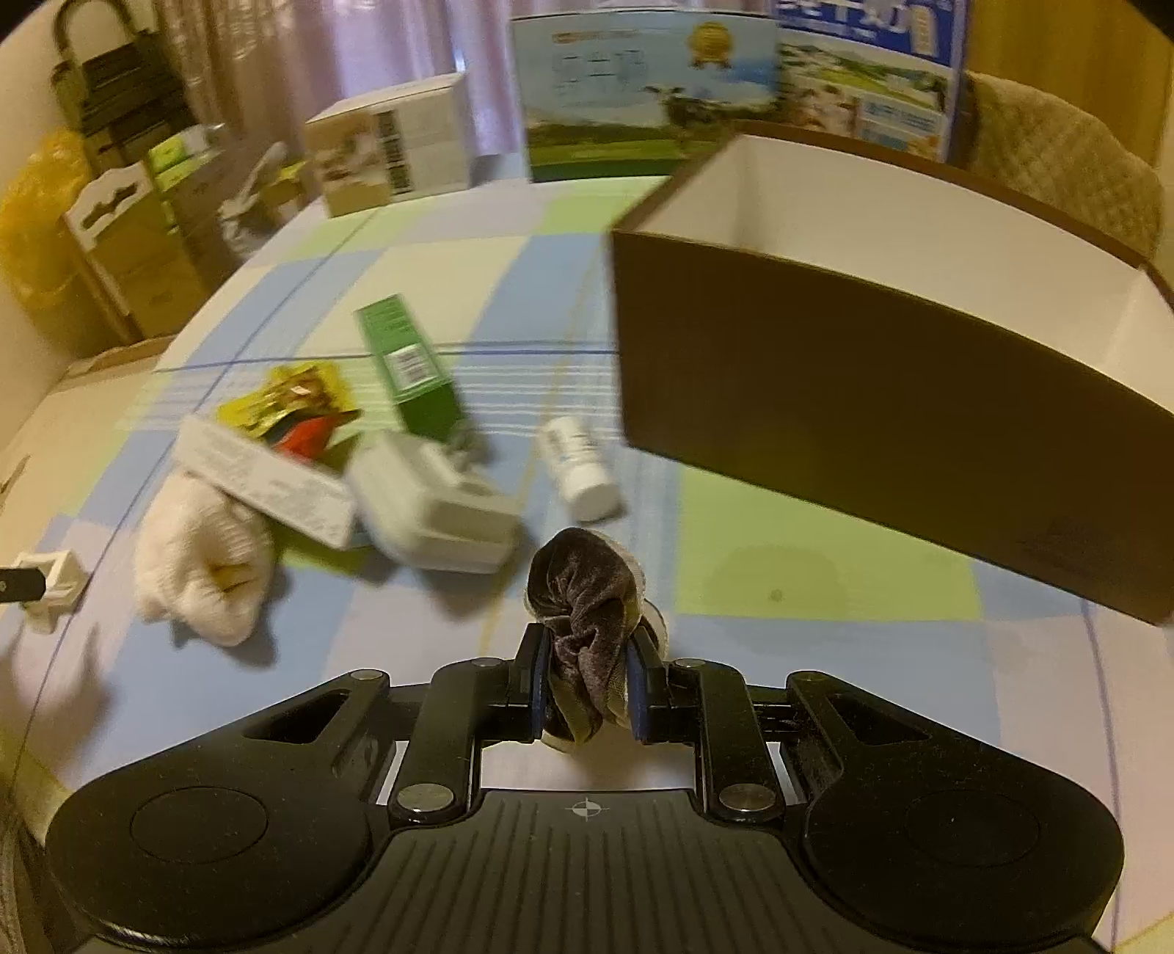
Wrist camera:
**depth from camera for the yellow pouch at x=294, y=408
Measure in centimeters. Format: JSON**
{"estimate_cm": 29.9}

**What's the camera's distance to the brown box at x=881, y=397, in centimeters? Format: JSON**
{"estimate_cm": 18.6}

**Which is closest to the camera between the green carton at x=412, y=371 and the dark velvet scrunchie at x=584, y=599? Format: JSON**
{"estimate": "dark velvet scrunchie"}

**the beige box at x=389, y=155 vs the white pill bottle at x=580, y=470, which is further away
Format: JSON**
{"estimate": "beige box"}

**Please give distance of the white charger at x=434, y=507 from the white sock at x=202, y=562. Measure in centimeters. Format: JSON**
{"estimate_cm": 11.5}

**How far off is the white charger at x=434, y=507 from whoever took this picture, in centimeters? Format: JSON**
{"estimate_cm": 19.4}

